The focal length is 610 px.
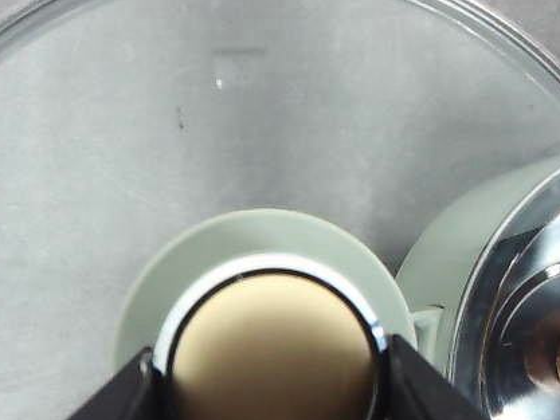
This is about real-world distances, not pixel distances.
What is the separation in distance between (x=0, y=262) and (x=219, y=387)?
1.045 feet

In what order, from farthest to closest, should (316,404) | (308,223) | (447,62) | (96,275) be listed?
(447,62), (96,275), (308,223), (316,404)

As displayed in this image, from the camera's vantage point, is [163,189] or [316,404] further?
[163,189]

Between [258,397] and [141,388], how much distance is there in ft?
0.066

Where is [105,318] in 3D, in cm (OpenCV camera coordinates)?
(-10.8, 6.8, 37.9)

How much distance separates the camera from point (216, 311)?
0.110 m

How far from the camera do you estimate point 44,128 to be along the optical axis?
1.296ft

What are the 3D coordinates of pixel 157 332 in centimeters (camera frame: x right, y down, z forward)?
(-2.5, 2.5, 12.5)

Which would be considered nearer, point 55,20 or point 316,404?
point 316,404

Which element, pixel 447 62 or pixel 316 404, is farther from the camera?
pixel 447 62

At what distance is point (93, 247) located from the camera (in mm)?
386

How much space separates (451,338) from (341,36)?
0.778ft

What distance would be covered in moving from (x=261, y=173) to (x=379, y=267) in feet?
0.864

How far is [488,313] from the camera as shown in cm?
25.4

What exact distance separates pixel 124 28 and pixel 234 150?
10.8 centimetres

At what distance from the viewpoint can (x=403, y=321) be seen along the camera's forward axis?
0.137 metres

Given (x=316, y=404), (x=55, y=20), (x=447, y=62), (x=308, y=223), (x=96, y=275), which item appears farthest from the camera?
(x=447, y=62)

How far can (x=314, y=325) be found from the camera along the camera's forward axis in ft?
0.362

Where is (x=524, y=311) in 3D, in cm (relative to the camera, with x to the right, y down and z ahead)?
(13.4, 5.6, 33.4)

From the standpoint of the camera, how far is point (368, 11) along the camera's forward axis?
414 millimetres

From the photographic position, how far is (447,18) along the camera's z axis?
0.589 feet

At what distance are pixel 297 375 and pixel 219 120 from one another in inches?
12.26

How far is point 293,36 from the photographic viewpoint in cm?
41.1
